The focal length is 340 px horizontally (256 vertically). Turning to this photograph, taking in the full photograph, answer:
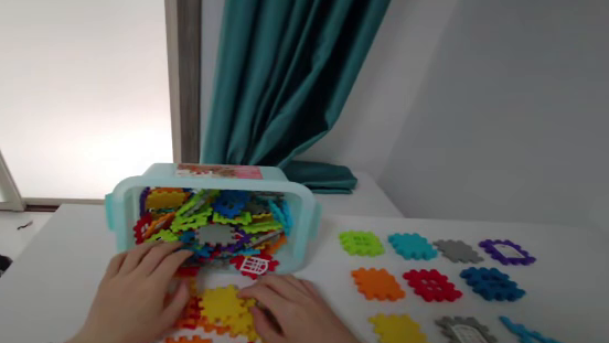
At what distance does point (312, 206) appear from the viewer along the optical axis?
430mm

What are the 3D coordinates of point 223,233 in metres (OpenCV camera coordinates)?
(-0.107, 0.109, 0.452)

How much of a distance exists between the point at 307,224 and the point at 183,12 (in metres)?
0.807

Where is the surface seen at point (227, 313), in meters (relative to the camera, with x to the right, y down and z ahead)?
(-0.088, 0.214, 0.397)

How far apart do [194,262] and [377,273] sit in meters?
0.247

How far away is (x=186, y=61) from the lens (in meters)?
0.932

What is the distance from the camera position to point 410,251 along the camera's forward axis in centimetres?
57.3

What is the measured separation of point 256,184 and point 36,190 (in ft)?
4.877

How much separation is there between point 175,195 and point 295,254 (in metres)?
0.192

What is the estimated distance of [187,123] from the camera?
1.079 meters

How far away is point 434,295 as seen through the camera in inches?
20.03

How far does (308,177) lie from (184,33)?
693 millimetres

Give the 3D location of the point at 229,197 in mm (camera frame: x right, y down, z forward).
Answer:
(-107, 51, 489)

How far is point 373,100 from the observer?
1.181 metres

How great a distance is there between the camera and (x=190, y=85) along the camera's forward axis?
986 mm

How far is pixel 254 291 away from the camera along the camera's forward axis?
0.392 metres

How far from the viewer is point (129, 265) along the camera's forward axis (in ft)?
1.143
